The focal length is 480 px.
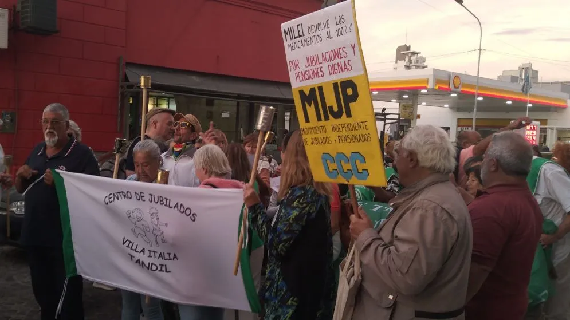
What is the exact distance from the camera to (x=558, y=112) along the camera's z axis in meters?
31.4

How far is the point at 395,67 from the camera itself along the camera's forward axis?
3169 cm

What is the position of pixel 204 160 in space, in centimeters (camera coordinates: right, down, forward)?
(-61, 0, 365)

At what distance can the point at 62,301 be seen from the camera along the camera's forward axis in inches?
157

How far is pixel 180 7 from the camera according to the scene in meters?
11.3

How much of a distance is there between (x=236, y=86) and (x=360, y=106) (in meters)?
10.3

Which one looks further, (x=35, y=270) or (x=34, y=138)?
(x=34, y=138)

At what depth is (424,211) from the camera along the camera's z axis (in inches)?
83.0

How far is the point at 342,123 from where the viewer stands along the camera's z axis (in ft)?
7.66

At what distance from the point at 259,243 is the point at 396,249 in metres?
1.66

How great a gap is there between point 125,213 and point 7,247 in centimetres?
499

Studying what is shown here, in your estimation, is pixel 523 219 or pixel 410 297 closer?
pixel 410 297

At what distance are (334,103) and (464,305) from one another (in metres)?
1.16

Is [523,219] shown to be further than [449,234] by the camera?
Yes

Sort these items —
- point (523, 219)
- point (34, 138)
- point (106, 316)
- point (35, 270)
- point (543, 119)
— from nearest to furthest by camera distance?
1. point (523, 219)
2. point (35, 270)
3. point (106, 316)
4. point (34, 138)
5. point (543, 119)

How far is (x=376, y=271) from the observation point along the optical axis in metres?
2.16

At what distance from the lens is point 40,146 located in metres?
4.29

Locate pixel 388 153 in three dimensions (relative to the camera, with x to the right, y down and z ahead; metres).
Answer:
(1.75, -0.11, 8.05)

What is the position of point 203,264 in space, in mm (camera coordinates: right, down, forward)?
(-586, 751, 3443)

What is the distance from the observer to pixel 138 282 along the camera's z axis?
3.68 m

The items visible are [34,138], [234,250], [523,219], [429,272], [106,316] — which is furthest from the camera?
[34,138]

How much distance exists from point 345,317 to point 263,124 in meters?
1.31

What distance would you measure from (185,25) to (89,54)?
2414mm
